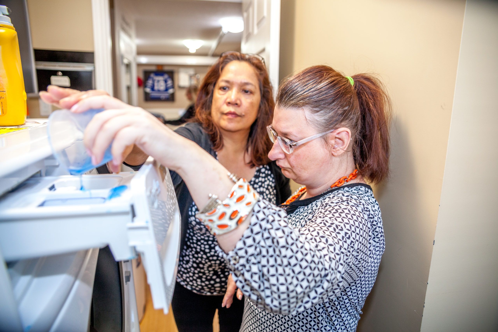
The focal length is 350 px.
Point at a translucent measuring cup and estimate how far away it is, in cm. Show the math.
Position in the image: (72, 140)
Edge pixels: (60, 109), (85, 172)
Size in pixels = √((85 − 60)² + (172 − 109)²) = 68 px
Actual size ≈ 8.5 cm
Depth = focal length × actual size ÷ size in pixels = 350 × 8.5 ÷ 68 = 43.8 cm
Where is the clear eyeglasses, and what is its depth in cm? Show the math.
Position in the image: (290, 142)
Edge pixels: (270, 140), (334, 129)
Size in pixels = √((334 − 270)² + (140 − 129)²) = 65 px
Actual size ≈ 13.5 cm
Depth = focal length × actual size ÷ size in pixels = 350 × 13.5 ÷ 65 = 72.7 cm
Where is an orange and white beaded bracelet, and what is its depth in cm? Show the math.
Position in the image: (229, 208)
Edge pixels: (206, 226), (253, 189)
Size in pixels = √((253 − 206)² + (226 − 189)²) = 60 px
Actual size ≈ 8.0 cm
Depth = focal length × actual size ÷ size in pixels = 350 × 8.0 ÷ 60 = 46.7 cm
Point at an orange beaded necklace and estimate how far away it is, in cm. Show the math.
Position in the image: (332, 186)
Edge pixels: (284, 203), (357, 174)
Size in pixels = √((357 − 284)² + (203 − 174)²) = 79 px
Actual size ≈ 15.8 cm
Depth = focal length × actual size ÷ size in pixels = 350 × 15.8 ÷ 79 = 70.0 cm
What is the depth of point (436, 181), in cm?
65.2
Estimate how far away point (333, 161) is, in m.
0.714
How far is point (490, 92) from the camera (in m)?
0.610
